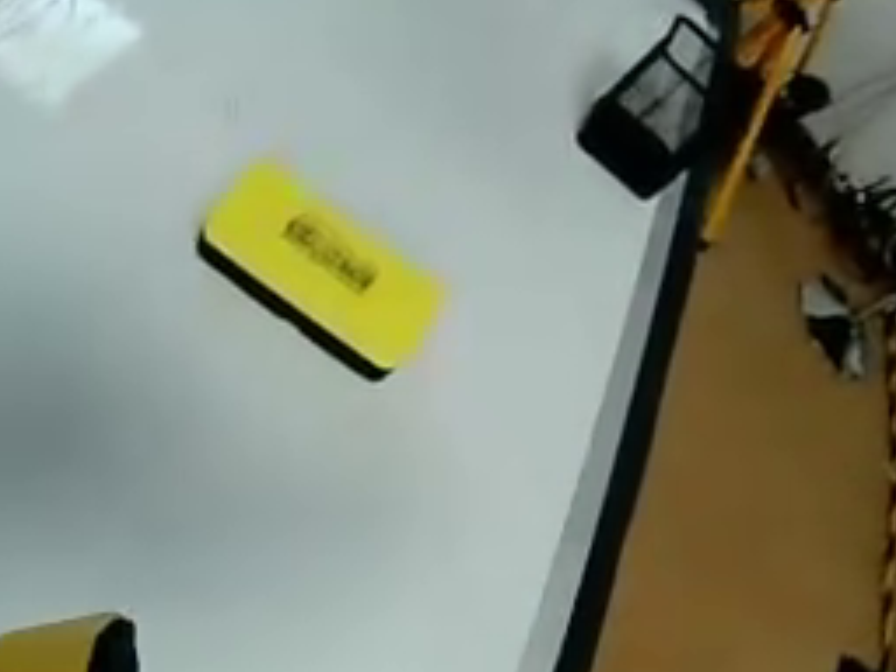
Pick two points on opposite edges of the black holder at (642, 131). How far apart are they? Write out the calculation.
Physical size ≈ 6.6 cm
Opposite edges: (628, 75), (696, 141)
Apparent size = √((696 − 628)² + (141 − 75)²) = 95 px
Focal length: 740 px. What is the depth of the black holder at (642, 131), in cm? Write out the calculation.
Depth = focal length × physical size / apparent size = 740 × 6.6 / 95 = 51.4 cm
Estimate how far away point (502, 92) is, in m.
0.487
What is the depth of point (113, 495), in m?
0.238
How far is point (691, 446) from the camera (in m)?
1.627
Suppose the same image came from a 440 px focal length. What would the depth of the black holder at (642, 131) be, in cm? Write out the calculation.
Depth = focal length × physical size / apparent size = 440 × 6.6 / 95 = 30.6 cm
